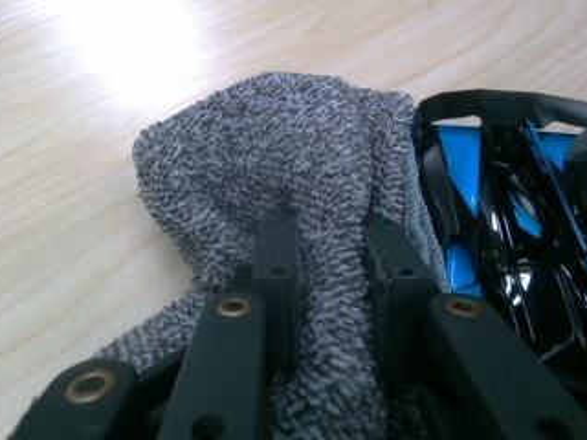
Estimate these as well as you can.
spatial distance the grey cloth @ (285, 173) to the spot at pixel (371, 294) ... 1.3 in
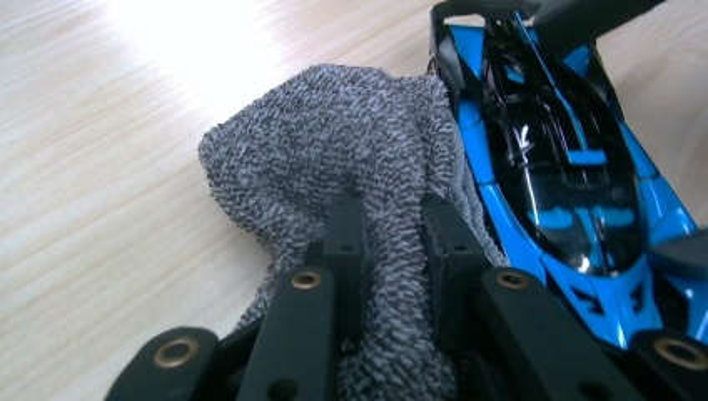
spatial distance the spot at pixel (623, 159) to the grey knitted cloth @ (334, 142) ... 3.6 in
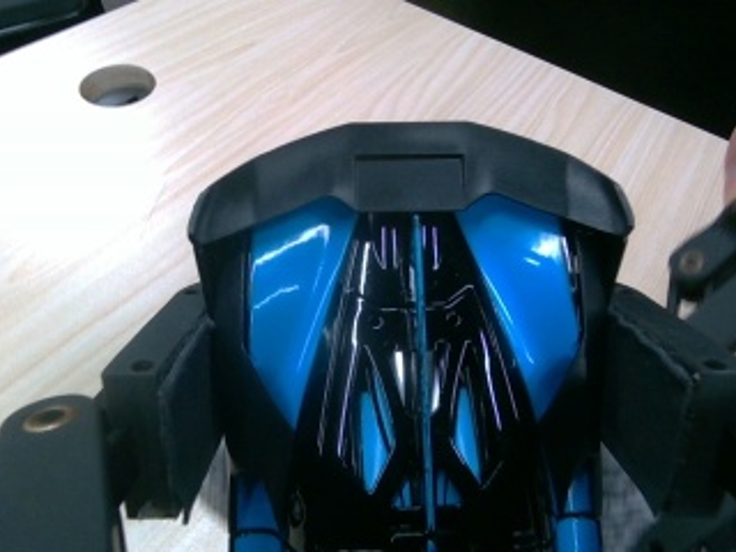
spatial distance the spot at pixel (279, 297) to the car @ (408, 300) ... 0.8 in
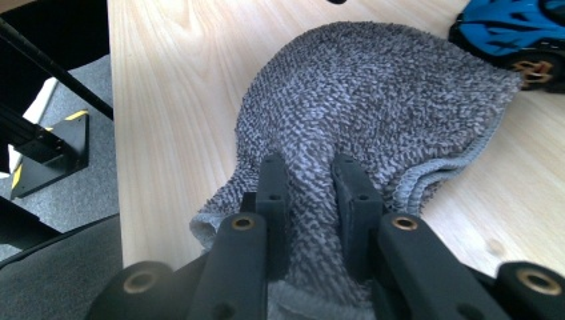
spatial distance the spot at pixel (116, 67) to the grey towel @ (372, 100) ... 8.8 in
